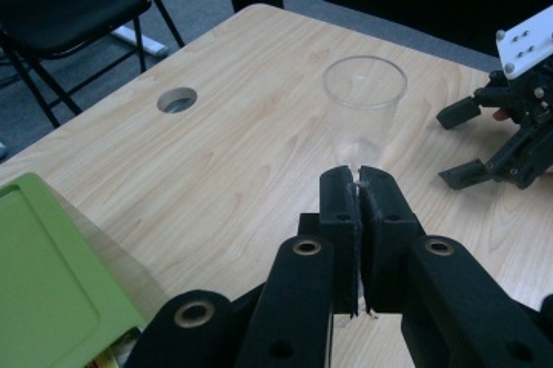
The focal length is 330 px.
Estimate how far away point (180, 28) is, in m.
1.695
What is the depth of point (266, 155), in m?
0.355
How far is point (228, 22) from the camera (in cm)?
52.8
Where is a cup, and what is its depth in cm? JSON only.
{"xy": [364, 80], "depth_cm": 30.9}
